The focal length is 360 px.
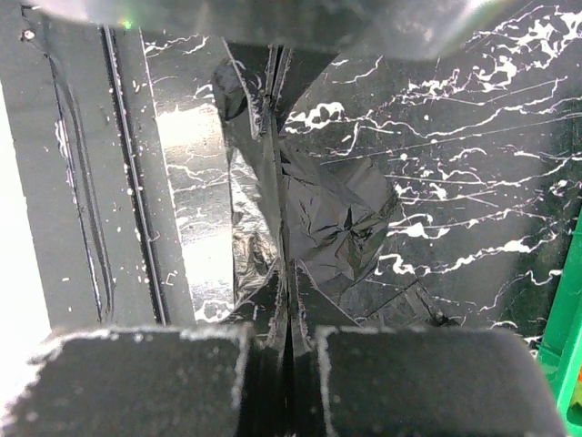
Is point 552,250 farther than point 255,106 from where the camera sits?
Yes

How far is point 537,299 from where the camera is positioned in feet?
1.254

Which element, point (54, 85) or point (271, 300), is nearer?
point (271, 300)

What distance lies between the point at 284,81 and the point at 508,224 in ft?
1.152

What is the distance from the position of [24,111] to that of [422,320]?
0.495m

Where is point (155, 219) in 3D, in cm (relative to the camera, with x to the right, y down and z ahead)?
(-15.6, -0.3, 39.8)

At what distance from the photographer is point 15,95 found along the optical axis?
390 millimetres

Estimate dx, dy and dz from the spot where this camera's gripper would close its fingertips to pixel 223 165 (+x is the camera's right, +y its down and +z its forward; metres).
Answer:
(-0.076, -0.082, 0.241)

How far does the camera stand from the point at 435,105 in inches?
15.09

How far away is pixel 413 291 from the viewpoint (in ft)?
1.264

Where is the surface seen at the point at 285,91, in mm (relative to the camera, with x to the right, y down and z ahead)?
(-3, -48, 132)

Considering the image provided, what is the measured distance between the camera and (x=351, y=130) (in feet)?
1.264

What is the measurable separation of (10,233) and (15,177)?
63mm

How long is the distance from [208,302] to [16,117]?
0.295m

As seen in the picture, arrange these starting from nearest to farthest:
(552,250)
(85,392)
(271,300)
(85,392) → (271,300) → (552,250)

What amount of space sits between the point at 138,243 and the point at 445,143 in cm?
35.2

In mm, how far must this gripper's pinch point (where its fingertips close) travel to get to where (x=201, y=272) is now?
264

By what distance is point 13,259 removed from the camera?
0.395m

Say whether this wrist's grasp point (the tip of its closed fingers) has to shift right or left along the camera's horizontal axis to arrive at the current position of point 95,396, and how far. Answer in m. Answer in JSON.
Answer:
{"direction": "left", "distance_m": 0.016}

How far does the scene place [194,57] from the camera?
1.278 feet

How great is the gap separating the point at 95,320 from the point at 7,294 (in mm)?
105

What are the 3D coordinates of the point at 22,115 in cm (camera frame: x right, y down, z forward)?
(-30.2, -11.9, 39.0)

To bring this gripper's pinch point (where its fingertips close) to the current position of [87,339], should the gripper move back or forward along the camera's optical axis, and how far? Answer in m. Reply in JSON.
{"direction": "back", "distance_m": 0.115}

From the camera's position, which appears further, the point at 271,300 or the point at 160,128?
the point at 160,128

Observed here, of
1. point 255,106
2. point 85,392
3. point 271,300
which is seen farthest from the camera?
point 255,106

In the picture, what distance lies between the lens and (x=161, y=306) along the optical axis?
15.82 inches

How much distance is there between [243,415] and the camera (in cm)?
3.4
